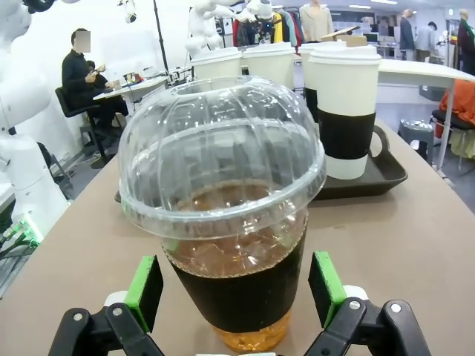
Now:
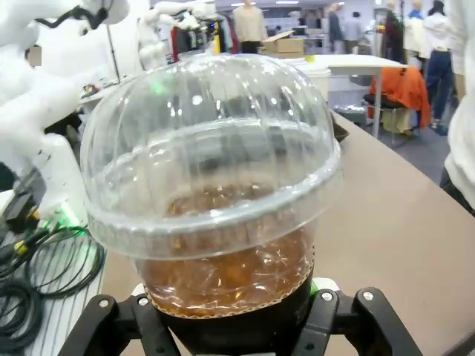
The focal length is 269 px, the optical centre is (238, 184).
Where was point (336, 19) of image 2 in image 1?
[408, 27]
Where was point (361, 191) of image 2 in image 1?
hidden
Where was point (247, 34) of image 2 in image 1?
[314, 34]
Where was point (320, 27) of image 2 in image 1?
[392, 35]
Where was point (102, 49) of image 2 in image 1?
[149, 37]
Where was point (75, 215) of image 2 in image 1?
[38, 229]
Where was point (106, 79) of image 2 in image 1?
[152, 69]
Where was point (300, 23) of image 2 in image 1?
[373, 29]
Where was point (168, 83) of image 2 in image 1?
moved
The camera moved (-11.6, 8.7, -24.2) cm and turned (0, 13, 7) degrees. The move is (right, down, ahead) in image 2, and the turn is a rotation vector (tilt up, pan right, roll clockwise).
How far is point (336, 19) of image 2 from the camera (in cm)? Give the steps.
Same point in image 1: (408, 27)
Lens distortion: too large to triangulate
Depth by eye ≈ 528.2 cm
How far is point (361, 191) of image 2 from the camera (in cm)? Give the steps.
Same point in image 1: hidden, so can't triangulate
Depth by eye ≈ 43.3 cm
